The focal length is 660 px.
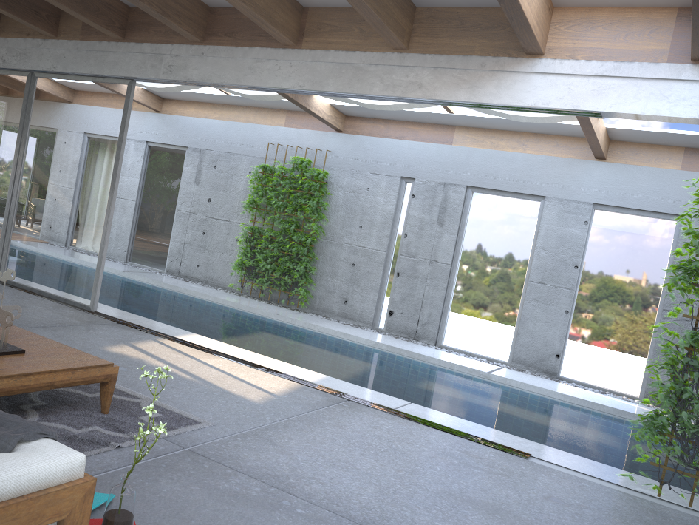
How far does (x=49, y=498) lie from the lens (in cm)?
224

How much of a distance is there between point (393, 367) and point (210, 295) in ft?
13.1

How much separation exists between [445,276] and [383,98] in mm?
4511

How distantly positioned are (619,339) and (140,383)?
21.2 ft

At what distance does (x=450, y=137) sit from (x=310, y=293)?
3372 mm

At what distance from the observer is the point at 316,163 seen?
11.1 meters

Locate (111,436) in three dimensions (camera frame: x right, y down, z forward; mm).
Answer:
(-1437, 1049, 3928)

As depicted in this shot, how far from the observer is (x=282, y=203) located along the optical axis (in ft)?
36.1

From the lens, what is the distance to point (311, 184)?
35.5 feet

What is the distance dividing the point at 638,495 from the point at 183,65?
584 centimetres

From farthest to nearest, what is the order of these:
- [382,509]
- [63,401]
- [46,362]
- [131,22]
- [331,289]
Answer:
[331,289]
[131,22]
[63,401]
[46,362]
[382,509]

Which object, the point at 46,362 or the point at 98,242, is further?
the point at 98,242

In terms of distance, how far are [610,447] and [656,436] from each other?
5.55 ft

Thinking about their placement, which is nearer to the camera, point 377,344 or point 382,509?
point 382,509

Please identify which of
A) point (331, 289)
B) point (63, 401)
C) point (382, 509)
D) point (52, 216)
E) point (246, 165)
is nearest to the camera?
point (382, 509)

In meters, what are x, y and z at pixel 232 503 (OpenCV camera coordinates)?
(-0.60, 1.25, 3.37)

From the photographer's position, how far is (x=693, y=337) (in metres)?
4.55

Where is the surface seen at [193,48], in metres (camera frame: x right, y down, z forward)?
(-1.64, -2.25, 6.88)

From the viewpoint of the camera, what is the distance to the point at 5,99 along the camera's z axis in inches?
338

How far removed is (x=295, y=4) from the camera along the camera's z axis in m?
6.13

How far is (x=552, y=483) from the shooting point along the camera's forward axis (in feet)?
15.4

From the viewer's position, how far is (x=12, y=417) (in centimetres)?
252

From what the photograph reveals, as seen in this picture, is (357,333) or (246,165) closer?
(357,333)
